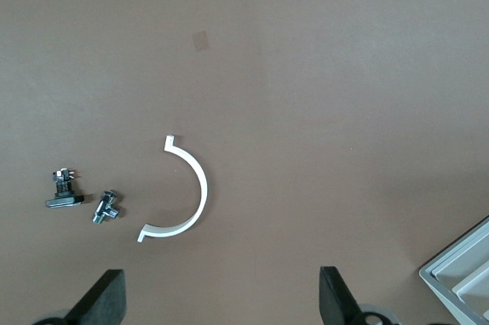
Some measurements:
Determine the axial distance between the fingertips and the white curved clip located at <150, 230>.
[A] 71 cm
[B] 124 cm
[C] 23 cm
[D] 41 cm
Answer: [D]
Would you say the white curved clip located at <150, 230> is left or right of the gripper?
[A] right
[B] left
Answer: [B]
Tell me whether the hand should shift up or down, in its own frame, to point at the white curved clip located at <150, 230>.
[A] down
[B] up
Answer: [A]
